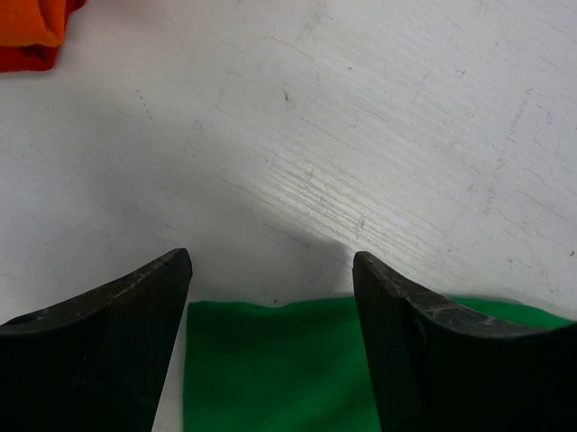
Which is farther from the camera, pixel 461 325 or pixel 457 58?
pixel 457 58

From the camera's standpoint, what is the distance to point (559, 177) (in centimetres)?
17.3

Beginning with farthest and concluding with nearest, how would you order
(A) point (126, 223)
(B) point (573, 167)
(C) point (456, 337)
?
(B) point (573, 167) → (A) point (126, 223) → (C) point (456, 337)

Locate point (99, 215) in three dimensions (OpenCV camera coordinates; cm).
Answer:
(-7.6, -0.2, 14.7)

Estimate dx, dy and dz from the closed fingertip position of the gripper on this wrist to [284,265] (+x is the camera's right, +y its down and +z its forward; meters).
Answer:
(0.007, 0.004, 0.009)

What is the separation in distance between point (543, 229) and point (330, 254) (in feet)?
0.359

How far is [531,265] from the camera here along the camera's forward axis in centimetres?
17.5

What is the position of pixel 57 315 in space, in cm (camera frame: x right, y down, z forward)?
(-5.0, 2.2, 7.9)

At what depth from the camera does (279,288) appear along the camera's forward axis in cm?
15.9

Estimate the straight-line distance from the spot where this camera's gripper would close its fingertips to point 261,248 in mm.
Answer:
9

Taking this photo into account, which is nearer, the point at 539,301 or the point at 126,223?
the point at 126,223

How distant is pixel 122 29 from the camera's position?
14.3 cm

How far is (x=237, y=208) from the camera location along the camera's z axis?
0.154m

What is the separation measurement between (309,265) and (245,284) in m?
0.030

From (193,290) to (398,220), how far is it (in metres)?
0.098

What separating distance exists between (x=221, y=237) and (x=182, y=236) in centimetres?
1.6

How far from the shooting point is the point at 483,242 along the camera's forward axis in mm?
170

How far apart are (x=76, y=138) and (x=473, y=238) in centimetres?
18.4

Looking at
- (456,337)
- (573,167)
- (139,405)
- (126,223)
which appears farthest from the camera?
(573,167)

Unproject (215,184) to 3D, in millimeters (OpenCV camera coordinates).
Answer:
(-28, -15, 152)

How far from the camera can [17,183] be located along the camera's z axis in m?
0.142

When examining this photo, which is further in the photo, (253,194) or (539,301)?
(539,301)

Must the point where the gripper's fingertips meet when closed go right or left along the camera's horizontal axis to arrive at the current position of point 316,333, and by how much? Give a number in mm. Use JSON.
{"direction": "right", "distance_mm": 21}

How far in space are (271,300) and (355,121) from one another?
89 mm

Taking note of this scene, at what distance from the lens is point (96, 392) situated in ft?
0.256

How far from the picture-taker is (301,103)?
0.507ft

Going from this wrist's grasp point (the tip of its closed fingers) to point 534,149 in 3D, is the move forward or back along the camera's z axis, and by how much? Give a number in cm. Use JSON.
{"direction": "forward", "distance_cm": 2.1}
